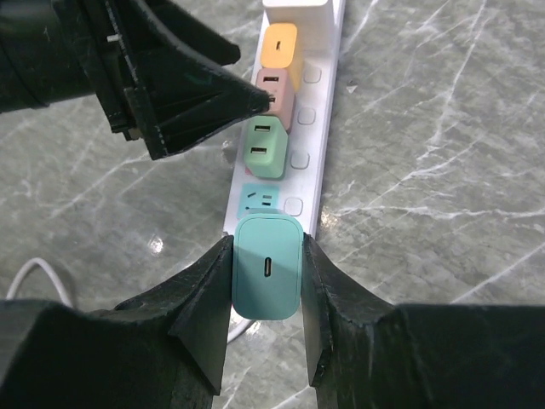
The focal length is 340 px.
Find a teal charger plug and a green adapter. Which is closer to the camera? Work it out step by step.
Teal charger plug: pixel (267, 257), depth ≈ 13.4 cm
Green adapter: pixel (266, 148), depth ≈ 25.3 cm
Compare the depths: 13.4 < 25.3
Answer: teal charger plug
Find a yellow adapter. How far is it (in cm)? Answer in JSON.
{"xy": [281, 51], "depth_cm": 27.3}
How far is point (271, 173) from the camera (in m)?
0.27
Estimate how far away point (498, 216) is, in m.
0.28
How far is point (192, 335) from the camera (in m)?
0.08
